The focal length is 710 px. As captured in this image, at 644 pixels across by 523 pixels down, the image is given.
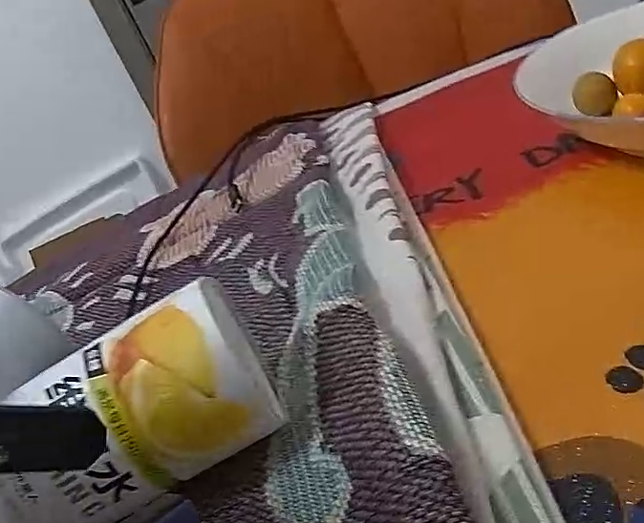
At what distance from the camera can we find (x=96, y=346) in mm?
240

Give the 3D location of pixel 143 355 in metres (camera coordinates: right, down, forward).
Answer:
(-0.059, 0.030, 0.227)

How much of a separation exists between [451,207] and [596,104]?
0.312 ft

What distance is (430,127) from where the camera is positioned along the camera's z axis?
0.476 meters

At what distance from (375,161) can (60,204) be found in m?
1.507

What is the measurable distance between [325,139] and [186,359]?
300 millimetres

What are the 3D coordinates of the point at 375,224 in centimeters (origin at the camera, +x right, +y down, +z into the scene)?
(2.6, -1.8, 34.2)

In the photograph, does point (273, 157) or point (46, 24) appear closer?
point (273, 157)

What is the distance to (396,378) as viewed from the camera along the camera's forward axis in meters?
0.218

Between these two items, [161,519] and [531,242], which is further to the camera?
[531,242]

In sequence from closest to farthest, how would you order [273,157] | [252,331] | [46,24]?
[252,331]
[273,157]
[46,24]

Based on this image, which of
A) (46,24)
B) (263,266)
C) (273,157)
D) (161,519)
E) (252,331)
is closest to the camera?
(161,519)

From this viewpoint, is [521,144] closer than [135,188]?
Yes

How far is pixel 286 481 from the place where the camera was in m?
0.230

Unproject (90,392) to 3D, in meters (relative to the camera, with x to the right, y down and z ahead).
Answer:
(-0.077, 0.042, 0.226)

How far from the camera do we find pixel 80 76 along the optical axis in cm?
164.5

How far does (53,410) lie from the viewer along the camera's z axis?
0.182m

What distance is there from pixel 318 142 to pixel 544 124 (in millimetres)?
164

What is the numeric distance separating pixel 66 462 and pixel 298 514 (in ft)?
0.247

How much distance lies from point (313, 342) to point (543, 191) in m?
0.146

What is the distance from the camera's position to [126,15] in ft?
5.198

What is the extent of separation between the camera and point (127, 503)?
0.232 m

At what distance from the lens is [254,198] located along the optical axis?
17.98 inches
